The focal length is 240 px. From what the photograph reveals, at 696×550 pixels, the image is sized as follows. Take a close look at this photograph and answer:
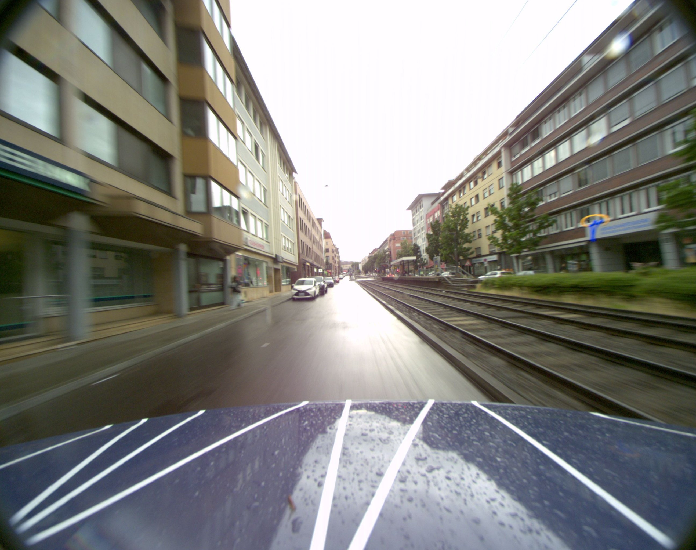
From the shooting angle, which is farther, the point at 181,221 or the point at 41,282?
the point at 181,221

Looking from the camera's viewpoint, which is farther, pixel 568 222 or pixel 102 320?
pixel 568 222

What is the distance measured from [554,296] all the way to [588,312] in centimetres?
237

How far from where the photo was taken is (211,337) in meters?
7.18

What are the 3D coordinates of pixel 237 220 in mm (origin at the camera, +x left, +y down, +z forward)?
(5620, -2894, 12304)

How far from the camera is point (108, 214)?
6.04 metres

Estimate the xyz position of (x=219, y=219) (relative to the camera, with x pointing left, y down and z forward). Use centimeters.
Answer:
(556, -249, 1048)

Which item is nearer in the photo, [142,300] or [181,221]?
[181,221]

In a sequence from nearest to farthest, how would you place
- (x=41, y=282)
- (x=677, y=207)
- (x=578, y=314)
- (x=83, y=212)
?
(x=83, y=212) < (x=41, y=282) < (x=578, y=314) < (x=677, y=207)

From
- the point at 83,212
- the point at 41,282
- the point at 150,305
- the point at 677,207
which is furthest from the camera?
the point at 677,207

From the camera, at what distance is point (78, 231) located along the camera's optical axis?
19.1 ft

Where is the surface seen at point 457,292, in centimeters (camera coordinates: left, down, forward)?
(-782, 109, 1776)

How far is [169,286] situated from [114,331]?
2.68 m

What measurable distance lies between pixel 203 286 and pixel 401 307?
923cm

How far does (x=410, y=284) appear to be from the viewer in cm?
3370

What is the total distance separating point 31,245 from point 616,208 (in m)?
30.4

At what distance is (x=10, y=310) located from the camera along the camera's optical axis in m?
5.67

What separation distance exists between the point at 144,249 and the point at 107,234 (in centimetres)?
206

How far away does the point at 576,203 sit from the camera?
2086 centimetres

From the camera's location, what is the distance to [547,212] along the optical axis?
22.3m

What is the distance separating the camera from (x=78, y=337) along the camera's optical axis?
5704 mm

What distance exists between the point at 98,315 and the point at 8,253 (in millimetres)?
2256

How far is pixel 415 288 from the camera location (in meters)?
25.7
